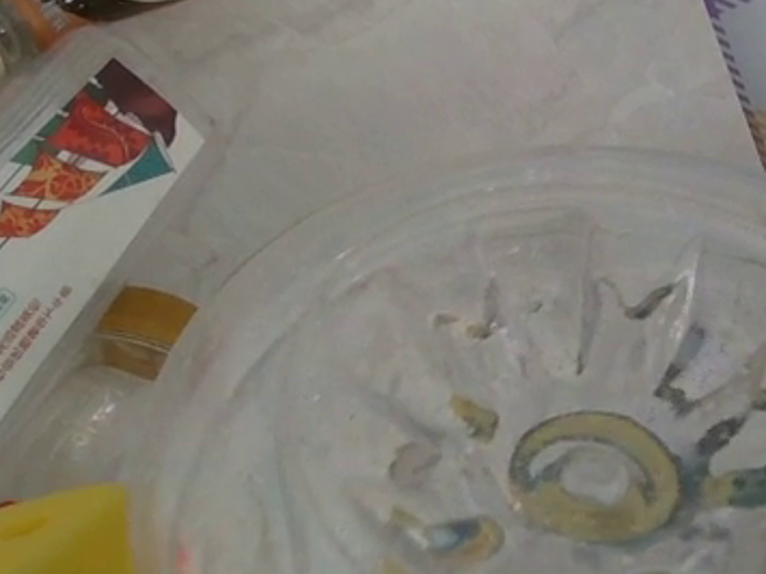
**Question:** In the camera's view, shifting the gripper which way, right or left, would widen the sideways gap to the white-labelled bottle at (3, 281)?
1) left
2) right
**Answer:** 2) right

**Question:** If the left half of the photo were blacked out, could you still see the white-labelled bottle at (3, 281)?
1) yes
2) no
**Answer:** 2) no

